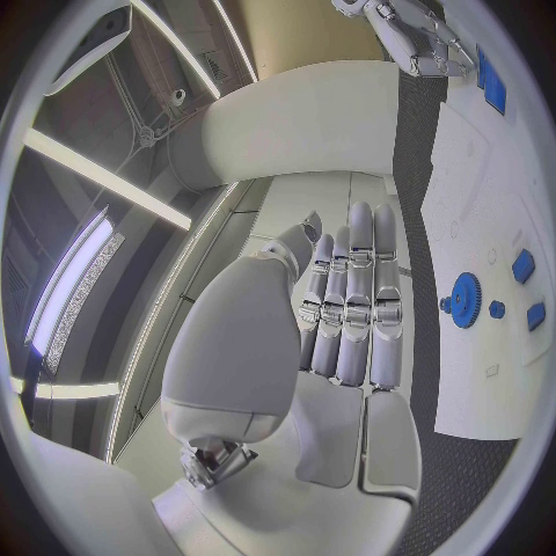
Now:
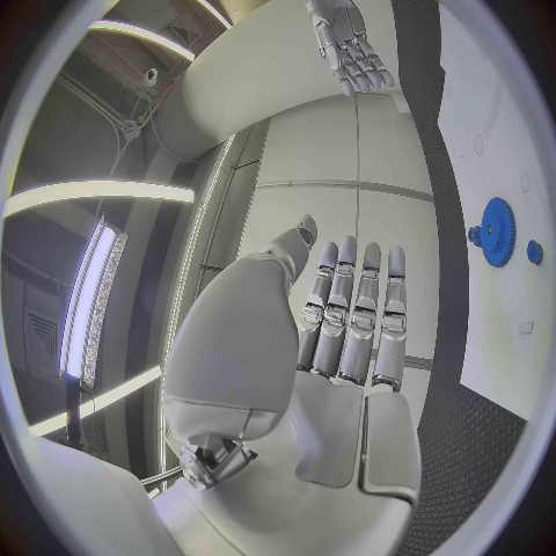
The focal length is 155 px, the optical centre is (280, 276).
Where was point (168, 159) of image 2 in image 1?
[173, 180]
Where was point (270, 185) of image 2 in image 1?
[263, 237]
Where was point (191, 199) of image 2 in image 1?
[187, 226]
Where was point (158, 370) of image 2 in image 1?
[115, 386]
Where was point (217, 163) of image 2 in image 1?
[217, 202]
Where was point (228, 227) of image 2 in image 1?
[216, 266]
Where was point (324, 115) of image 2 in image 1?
[322, 185]
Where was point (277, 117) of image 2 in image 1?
[280, 178]
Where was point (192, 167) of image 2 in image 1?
[194, 197]
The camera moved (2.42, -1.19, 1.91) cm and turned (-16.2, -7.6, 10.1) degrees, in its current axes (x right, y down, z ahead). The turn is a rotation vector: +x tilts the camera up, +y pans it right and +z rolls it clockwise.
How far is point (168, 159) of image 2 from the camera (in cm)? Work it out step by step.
In image 1: (173, 180)
Lens distortion: too large to triangulate
Depth ≈ 128.1 cm
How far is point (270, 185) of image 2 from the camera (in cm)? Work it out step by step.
In image 1: (263, 237)
Lens distortion: too large to triangulate
Depth ≈ 115.6 cm
